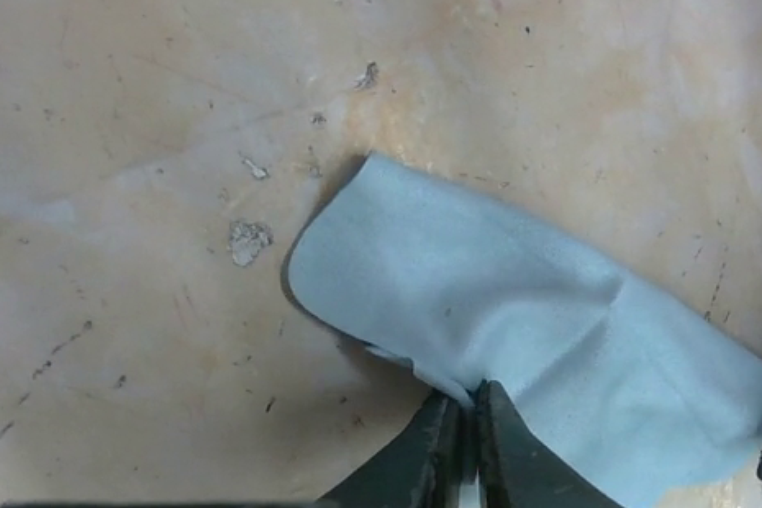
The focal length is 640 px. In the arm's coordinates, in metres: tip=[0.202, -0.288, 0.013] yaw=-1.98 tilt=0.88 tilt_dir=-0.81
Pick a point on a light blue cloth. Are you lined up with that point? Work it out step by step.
Light blue cloth: pixel (458, 285)
Spot straight below the gripper: (458, 393)
Error right in the picture: about -0.003 m
Error up in the picture: about 0.026 m
Picture right, in the arm's axes = (cos(yaw), sin(yaw)) = (cos(-1.98), sin(-1.98)) = (-0.398, -0.917)
Picture up, in the arm's axes = (-sin(yaw), cos(yaw)) = (0.917, -0.398)
Move = error right * picture right + error up * picture up = -0.003 * (-0.398, -0.917) + 0.026 * (0.917, -0.398) = (0.025, -0.008) m
Goal = tip + move = (0.202, -0.288) + (0.025, -0.008) = (0.227, -0.296) m
Distance to move = sqrt(0.025^2 + (-0.008)^2) = 0.026 m
Lined up (within 0.02 m)? 0.026 >= 0.02, so no
